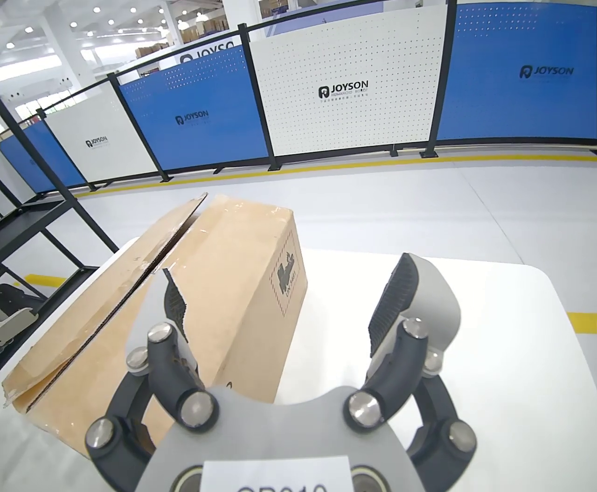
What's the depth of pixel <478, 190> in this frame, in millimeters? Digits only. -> 1452
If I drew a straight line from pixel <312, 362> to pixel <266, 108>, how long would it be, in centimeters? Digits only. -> 228.0
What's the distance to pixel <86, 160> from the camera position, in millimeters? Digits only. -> 2762
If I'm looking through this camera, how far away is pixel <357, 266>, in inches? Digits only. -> 17.1
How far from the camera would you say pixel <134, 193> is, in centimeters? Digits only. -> 265.7
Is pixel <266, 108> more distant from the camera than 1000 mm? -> yes
